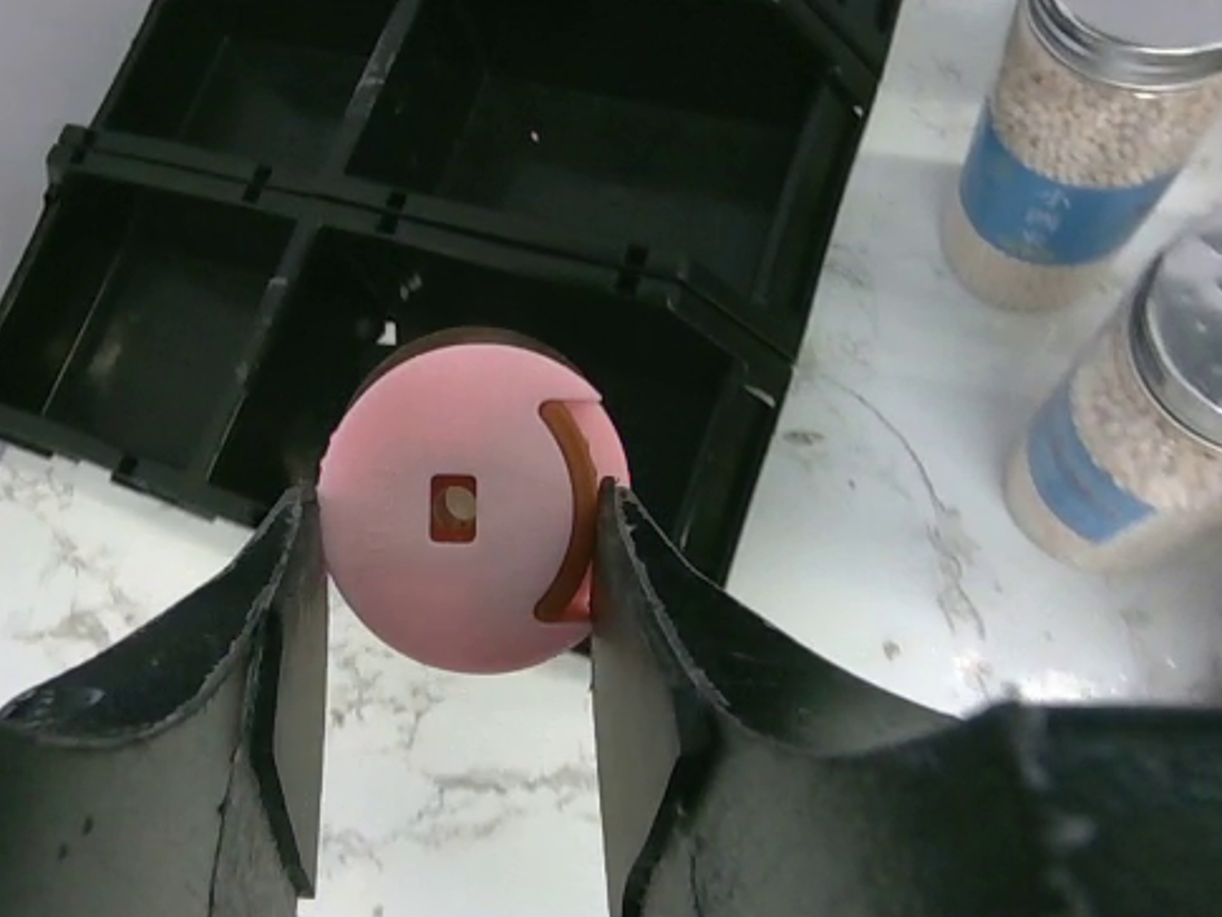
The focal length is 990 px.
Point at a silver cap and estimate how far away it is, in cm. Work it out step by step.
Pixel: (1203, 303)
Edge pixels: (1201, 220), (1201, 439)
Size in the image = 439 - 220 = 219 px
Actual size ≈ 4.8 cm
Distance = focal length × actual size / size in the image = 990 × 4.8 / 219 = 21.7 cm
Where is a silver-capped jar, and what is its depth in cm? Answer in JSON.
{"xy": [1140, 26], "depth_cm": 23.0}
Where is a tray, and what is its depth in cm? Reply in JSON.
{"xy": [190, 328], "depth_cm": 46.1}
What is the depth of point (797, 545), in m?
0.36
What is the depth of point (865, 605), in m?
0.34
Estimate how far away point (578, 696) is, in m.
0.36
